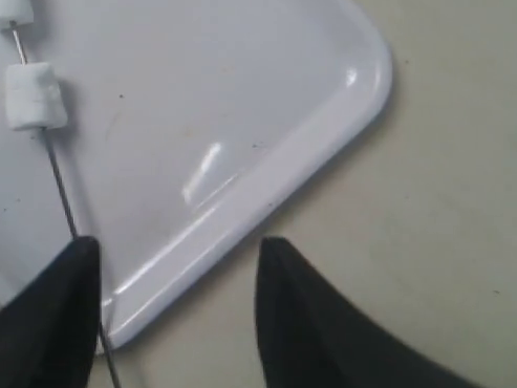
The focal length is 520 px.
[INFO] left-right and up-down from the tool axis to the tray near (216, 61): right 17 mm / up 23 mm
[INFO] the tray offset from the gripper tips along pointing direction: 126 mm
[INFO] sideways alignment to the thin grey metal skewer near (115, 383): left 26 mm
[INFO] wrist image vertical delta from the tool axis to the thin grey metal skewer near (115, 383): down 93 mm
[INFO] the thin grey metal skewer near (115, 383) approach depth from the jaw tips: 60 mm
